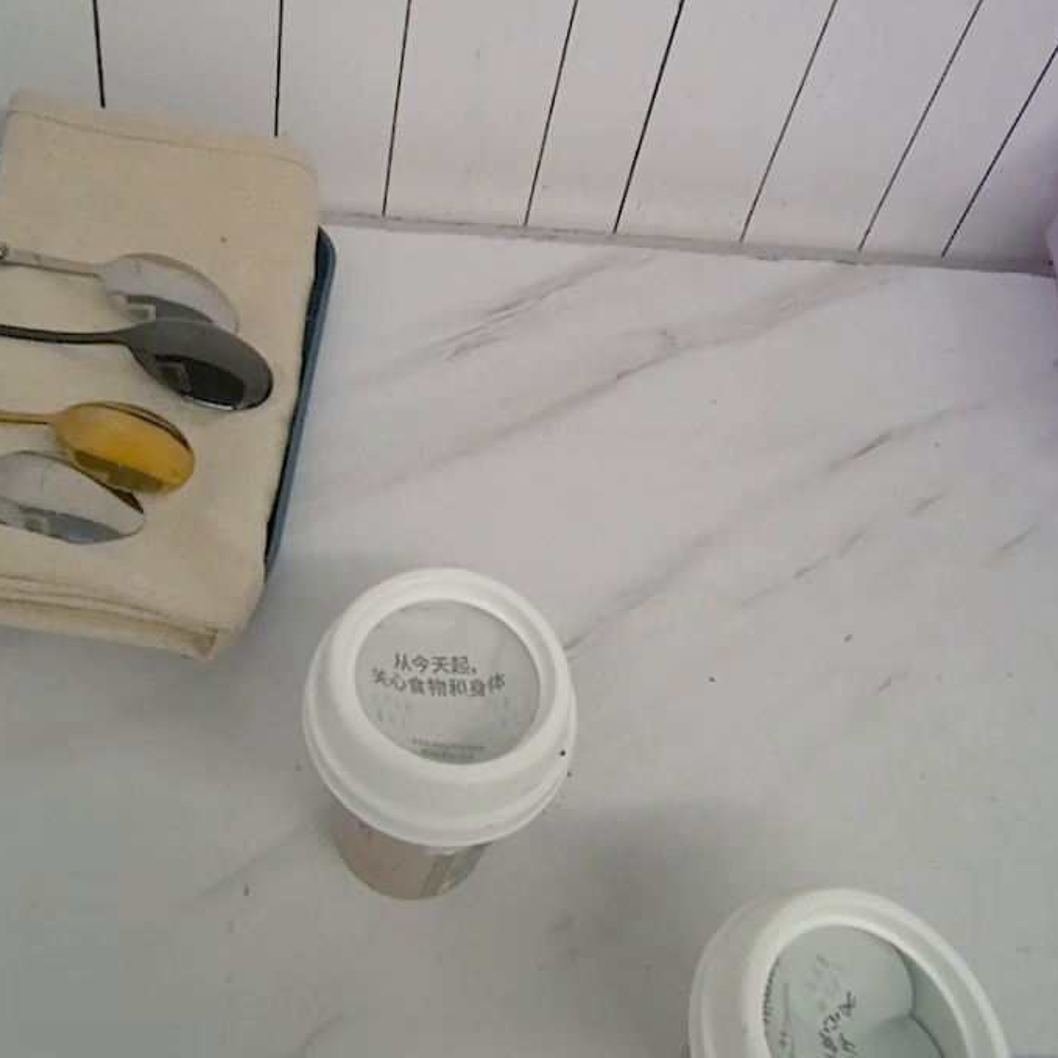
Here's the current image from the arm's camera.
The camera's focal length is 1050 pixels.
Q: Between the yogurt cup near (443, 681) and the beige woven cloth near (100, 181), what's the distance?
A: 285 mm
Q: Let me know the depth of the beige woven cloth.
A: 448 mm
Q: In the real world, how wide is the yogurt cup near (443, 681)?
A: 66 mm
